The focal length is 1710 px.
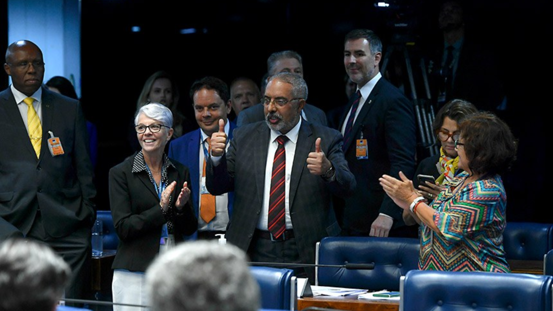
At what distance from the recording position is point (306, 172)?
8.98 meters

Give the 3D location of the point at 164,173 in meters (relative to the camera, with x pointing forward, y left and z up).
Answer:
(9.07, 0.60, -0.10)

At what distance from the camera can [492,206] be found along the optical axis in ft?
23.1

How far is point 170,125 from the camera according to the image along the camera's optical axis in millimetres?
9242

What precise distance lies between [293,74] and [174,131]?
9.98ft

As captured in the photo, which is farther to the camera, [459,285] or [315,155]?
[315,155]

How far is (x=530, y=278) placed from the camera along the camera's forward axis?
6.50 meters

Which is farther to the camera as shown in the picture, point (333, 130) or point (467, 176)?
point (333, 130)

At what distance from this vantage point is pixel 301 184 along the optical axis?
29.3 ft

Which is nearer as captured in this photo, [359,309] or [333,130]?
[359,309]

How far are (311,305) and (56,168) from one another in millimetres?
2686

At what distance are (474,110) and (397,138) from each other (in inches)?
41.8

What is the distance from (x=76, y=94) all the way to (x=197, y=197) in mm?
4624

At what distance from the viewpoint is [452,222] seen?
702cm

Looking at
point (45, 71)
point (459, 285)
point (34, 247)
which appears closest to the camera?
point (34, 247)

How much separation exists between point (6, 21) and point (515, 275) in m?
8.02

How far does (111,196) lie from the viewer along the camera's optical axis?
8937 mm

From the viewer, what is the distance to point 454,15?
13.0 meters

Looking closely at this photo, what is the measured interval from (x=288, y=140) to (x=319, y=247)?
75 centimetres

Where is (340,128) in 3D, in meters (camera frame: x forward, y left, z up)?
(10.90, -0.41, 0.17)

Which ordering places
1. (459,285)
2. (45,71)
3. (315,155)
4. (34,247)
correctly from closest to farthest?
1. (34,247)
2. (459,285)
3. (315,155)
4. (45,71)

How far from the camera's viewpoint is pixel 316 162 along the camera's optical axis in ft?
27.4

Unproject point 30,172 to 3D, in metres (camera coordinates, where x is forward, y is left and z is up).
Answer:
(9.48, 1.37, -0.10)
